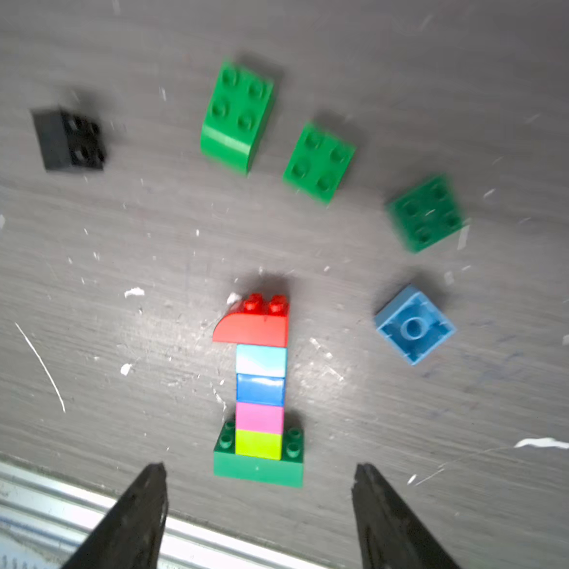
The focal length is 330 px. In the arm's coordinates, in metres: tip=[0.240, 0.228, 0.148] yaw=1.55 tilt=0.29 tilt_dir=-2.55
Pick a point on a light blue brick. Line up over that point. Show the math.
Light blue brick: pixel (410, 322)
Going straight down, the gripper lands at: (302, 323)
Gap right in the image ≈ 0.068 m
Gap up in the image ≈ 0.009 m
Image right, in the arm's axes = (cos(yaw), sin(yaw)) = (cos(1.55), sin(1.55)) = (0.021, 1.000)
Image up, in the arm's axes = (-sin(yaw), cos(yaw)) = (-1.000, 0.021)
Move = gap right × image right + gap up × image up = 0.068 × (0.021, 1.000) + 0.009 × (-1.000, 0.021) = (-0.008, 0.068) m
New position = tip + move = (0.240, 0.228) + (-0.008, 0.068) = (0.232, 0.296) m
Distance to move = √((-0.008)² + 0.068²) = 0.068 m
Lined up before the move (within 0.02 m)? 0.068 ≥ 0.02, so no
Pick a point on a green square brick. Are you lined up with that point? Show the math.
Green square brick: pixel (319, 160)
Going straight down, the gripper lands at: (302, 323)
Gap right in the image ≈ 0.009 m
Gap up in the image ≈ 0.098 m
Image right, in the arm's axes = (cos(yaw), sin(yaw)) = (cos(1.55), sin(1.55)) = (0.021, 1.000)
Image up, in the arm's axes = (-sin(yaw), cos(yaw)) = (-1.000, 0.021)
Move = gap right × image right + gap up × image up = 0.009 × (0.021, 1.000) + 0.098 × (-1.000, 0.021) = (-0.098, 0.011) m
New position = tip + move = (0.240, 0.228) + (-0.098, 0.011) = (0.142, 0.239) m
Distance to move = √((-0.098)² + 0.011²) = 0.099 m
Lined up (within 0.02 m)? 0.099 ≥ 0.02, so no
